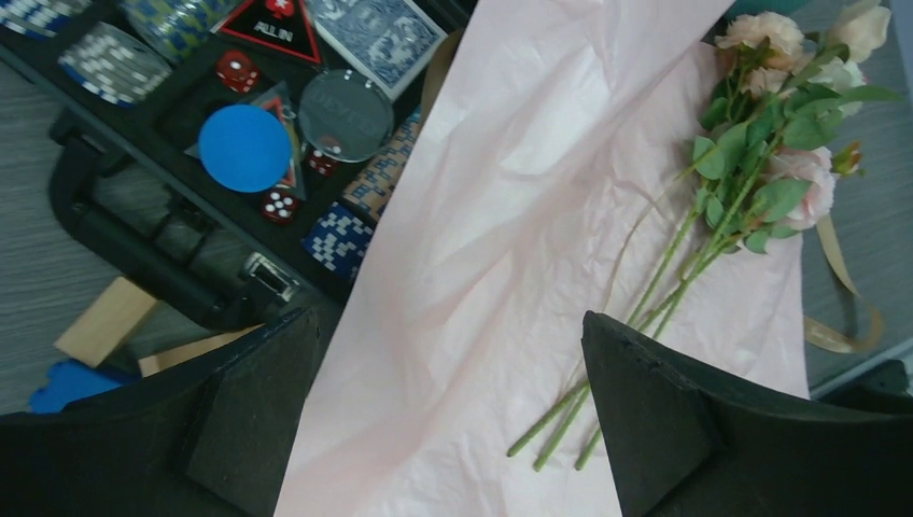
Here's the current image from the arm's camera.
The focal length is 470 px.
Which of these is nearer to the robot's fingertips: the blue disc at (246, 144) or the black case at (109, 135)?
the blue disc
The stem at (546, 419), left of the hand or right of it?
right
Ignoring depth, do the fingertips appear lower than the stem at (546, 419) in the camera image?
no
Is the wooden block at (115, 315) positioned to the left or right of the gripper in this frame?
left
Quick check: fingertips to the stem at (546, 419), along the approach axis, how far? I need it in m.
0.065 metres
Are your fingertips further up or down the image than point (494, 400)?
up
